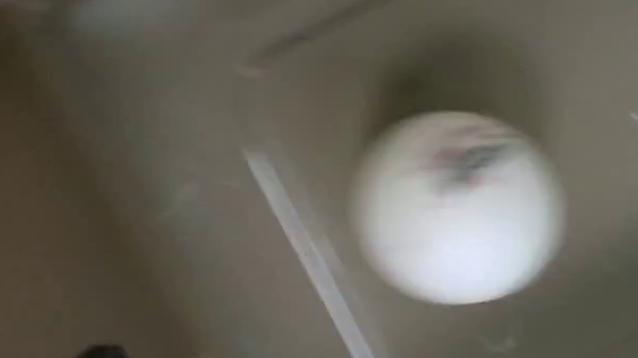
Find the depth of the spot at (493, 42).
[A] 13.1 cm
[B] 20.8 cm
B
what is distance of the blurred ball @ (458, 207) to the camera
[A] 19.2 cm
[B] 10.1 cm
A
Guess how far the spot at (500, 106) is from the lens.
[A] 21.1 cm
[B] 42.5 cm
A
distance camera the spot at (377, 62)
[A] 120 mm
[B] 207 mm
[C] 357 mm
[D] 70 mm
B
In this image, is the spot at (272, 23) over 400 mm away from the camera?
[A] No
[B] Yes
A
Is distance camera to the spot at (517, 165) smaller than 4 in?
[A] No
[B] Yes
A
